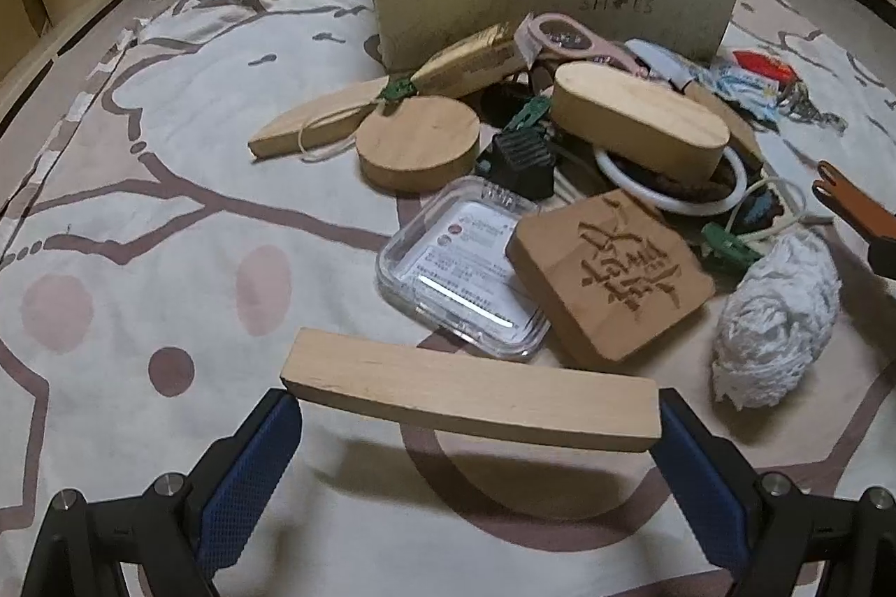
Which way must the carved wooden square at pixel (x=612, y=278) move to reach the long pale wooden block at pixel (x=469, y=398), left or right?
left
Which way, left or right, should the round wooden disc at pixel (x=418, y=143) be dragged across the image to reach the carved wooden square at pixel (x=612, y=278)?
right
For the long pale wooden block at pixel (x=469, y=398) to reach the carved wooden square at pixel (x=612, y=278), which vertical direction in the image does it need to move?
up
